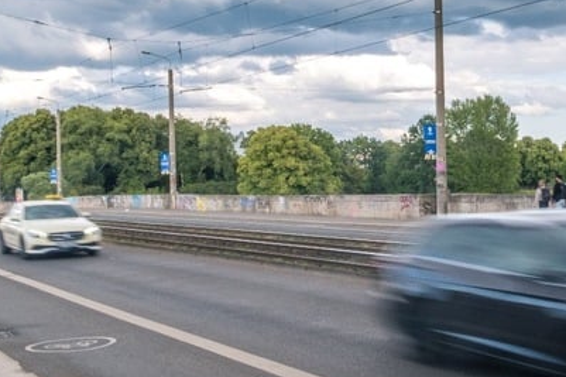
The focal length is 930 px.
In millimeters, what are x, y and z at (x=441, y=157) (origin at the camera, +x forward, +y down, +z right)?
(31331, -1047, 5373)

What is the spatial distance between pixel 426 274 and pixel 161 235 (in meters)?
20.1

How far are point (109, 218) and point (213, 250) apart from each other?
2895cm

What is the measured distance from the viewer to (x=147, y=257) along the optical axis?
855 inches

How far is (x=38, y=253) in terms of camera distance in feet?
72.5

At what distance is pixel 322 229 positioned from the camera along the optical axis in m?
32.0

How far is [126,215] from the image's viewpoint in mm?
57262

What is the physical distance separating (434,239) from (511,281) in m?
1.44

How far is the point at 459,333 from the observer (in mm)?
7701

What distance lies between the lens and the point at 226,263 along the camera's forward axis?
19.6 meters

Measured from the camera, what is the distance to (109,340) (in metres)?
10.3

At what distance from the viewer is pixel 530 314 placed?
6.86 m

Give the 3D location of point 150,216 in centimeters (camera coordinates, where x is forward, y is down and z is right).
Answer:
(5265, 156, -720)

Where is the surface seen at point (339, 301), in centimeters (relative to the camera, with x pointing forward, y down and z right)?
(1276, 155, 78)

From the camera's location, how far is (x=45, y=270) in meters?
19.4
